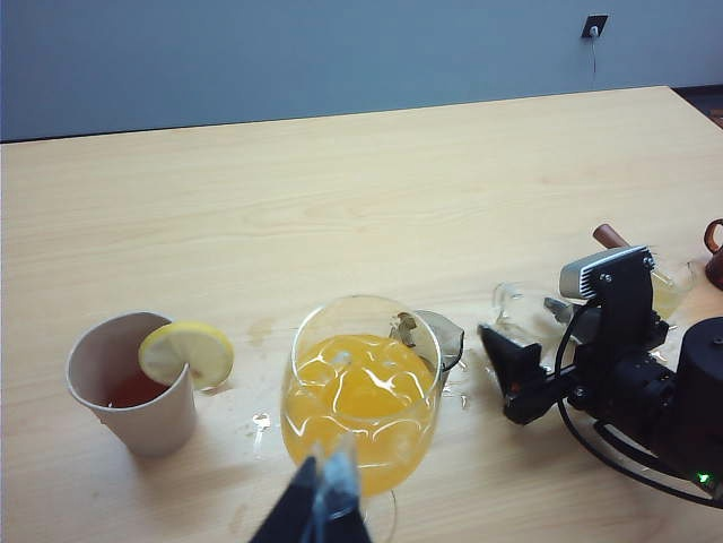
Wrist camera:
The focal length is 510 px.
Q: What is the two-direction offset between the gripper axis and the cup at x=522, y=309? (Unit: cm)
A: The sideways and vertical offset from the gripper's axis to the cup at x=522, y=309 is 15.5 cm to the right and 19.7 cm down.
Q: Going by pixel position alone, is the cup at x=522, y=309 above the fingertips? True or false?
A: True.
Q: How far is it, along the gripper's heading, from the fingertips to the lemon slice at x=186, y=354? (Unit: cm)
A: Still 19.8 cm.
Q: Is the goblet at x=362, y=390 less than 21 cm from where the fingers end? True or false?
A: true
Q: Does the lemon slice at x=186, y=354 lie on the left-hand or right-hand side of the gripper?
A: Left!
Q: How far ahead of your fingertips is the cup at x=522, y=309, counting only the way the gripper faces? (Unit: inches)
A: Something like 14.3 in.
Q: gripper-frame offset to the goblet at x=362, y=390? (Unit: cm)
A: In the gripper frame, the offset from the fingertips to the goblet at x=362, y=390 is 0.4 cm to the right, 8.6 cm down and 11.9 cm forward.
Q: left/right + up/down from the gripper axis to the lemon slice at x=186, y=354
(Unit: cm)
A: It's 11.1 cm to the left and 12.7 cm down in the gripper's frame.
